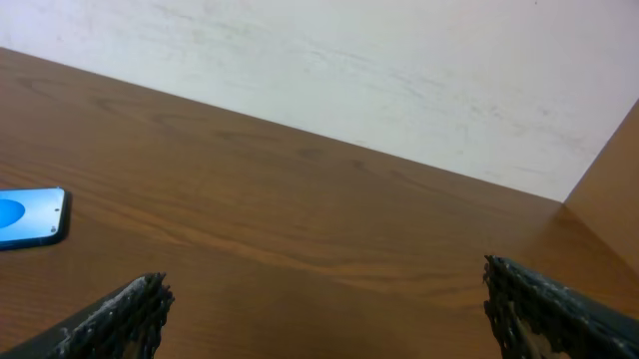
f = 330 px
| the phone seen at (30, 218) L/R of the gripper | left |
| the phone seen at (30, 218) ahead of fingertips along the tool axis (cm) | 16.0 |
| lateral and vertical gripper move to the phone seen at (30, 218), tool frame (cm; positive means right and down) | -24.4, 7.4 |
